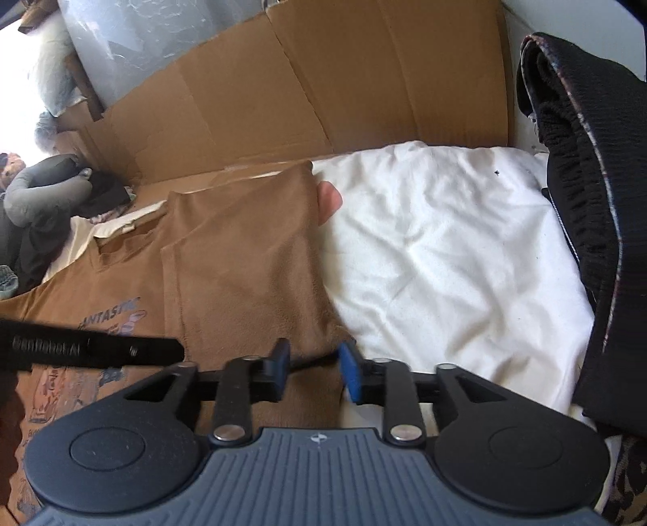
### Could you tell me how far apart the spot at [290, 108] and the spot at [513, 59] really are in m? Just the number.
0.274

### Tell me which of the spot at [290, 108] and the flattened cardboard sheet near [324, 81] sits nearer to the lens.
flattened cardboard sheet near [324, 81]

### whats closer to the camera the spot at [513, 59] or the spot at [320, 382]
spot at [320, 382]

### Check which of the spot at [378, 98] and the spot at [480, 162] is farther from the camera.
spot at [378, 98]

### From this vantage point, how far off is the spot at [540, 84] in m? Just the number.
0.136

